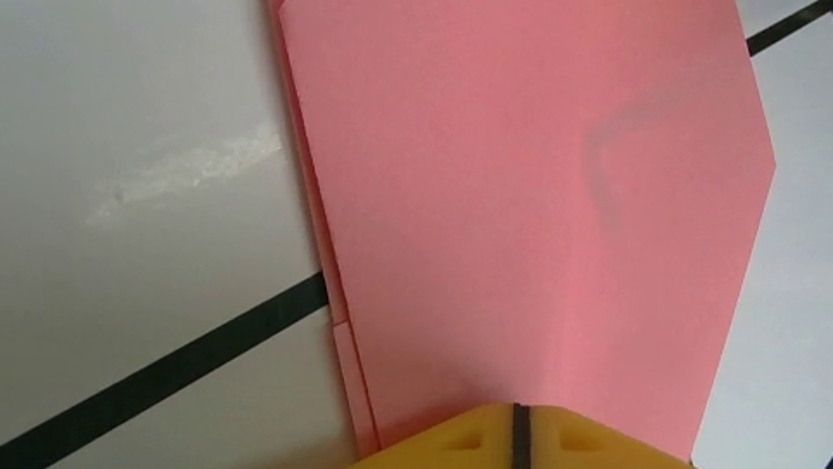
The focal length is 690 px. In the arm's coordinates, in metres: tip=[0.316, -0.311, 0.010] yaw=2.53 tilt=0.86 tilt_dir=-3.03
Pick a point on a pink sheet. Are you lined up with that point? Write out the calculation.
Pink sheet: at (531, 109)
Spot straight below the gripper: (496, 433)
Offset right in the image ≈ 0.006 m
Offset up in the image ≈ 0.047 m
Image right, in the arm's axes = (cos(yaw), sin(yaw)) = (cos(2.53), sin(2.53)) = (-0.819, 0.574)
Image up, in the arm's axes = (-sin(yaw), cos(yaw)) = (-0.574, -0.819)
Move = offset right · image right + offset up · image up = 0.006 · (-0.819, 0.574) + 0.047 · (-0.574, -0.819) = (-0.032, -0.035) m
New position = tip + move = (0.316, -0.311) + (-0.032, -0.035) = (0.284, -0.346) m
Distance to move = √((-0.032)² + (-0.035)²) = 0.047 m
Lined up (within 0.02 m)? 0.047 ≥ 0.02, so no
